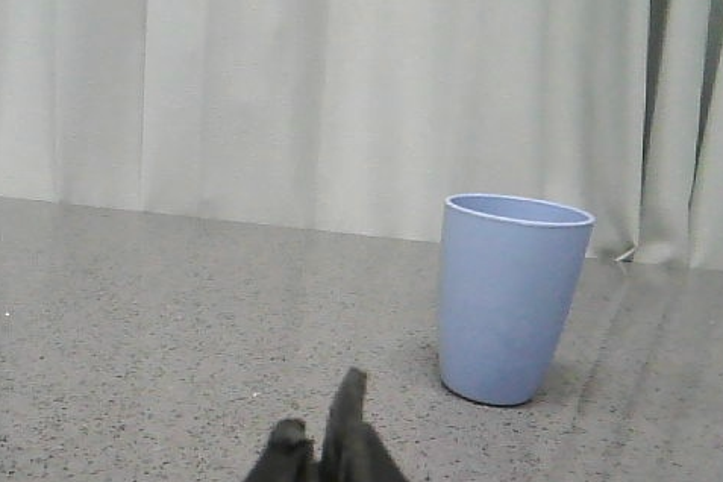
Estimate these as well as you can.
[request] Find the true width of the blue cup. Measure in inches.
[reply] 2.7 inches.
[request] What would the blue cup measure tip to tip? Measure in inches.
[reply] 4.8 inches.
